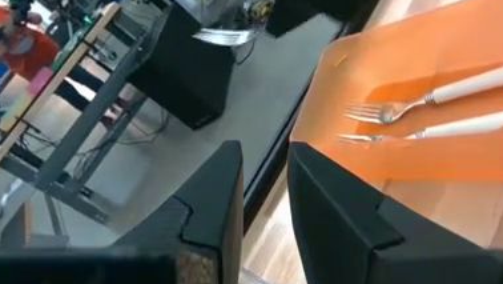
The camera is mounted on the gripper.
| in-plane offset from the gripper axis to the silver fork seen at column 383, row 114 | right 13.8 cm / down 11.0 cm |
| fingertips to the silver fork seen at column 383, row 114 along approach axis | 27.7 cm |
